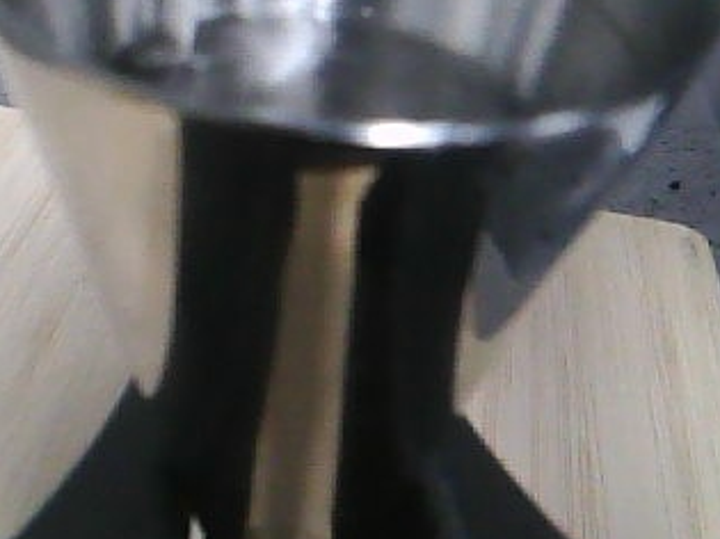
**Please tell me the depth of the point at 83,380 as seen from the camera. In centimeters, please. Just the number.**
25.1

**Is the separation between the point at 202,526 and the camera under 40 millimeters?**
nope

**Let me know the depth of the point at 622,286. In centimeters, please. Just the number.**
30.4

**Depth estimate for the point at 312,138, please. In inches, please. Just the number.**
2.2

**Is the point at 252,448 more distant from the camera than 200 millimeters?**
nope

